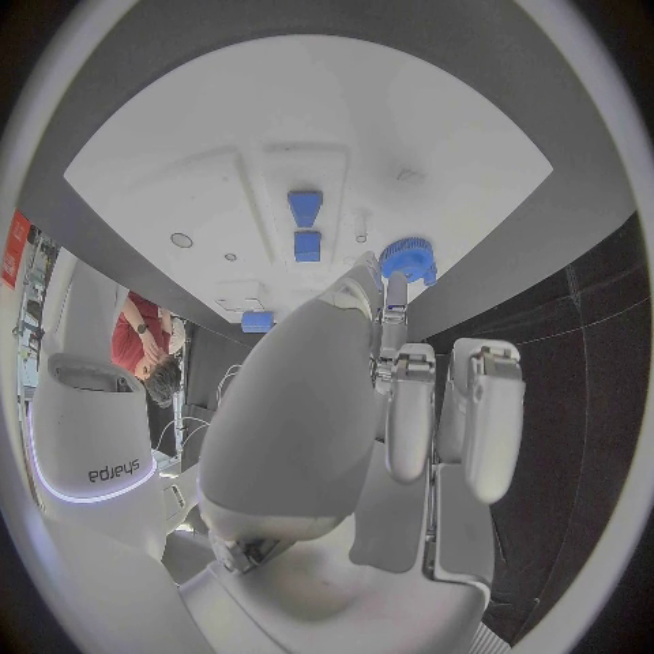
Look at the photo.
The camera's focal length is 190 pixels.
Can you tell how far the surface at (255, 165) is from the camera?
3.9 inches

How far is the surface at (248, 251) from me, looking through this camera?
6.7 inches

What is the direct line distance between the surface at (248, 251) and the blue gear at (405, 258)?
6.2 inches

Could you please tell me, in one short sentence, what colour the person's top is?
The person's top is red.

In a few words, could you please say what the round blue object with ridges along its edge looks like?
A blue gear-like part

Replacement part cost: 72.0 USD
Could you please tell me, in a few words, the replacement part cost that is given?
72.0 USD

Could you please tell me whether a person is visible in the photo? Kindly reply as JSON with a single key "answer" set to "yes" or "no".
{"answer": "yes"}

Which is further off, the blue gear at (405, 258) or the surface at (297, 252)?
the blue gear at (405, 258)

